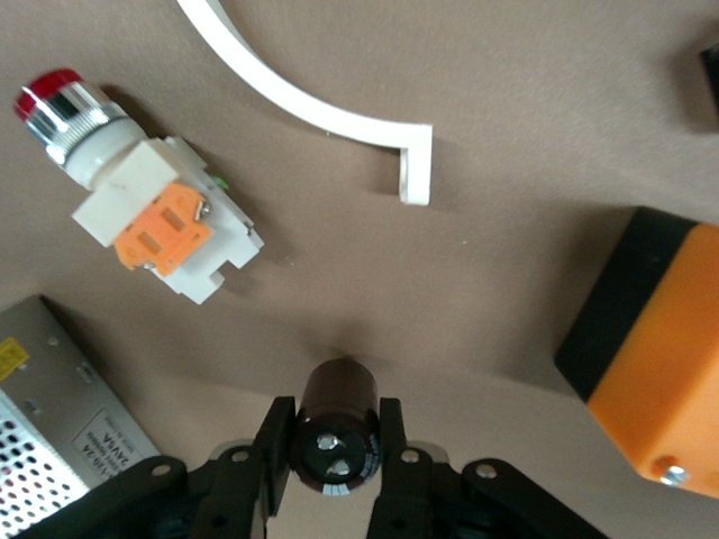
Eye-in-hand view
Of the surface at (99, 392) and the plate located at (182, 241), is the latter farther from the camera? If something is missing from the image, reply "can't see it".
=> can't see it
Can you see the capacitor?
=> Yep
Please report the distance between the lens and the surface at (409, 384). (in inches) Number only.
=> 7.6
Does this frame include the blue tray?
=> Nope
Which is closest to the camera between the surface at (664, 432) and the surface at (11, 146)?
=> surface at (664, 432)
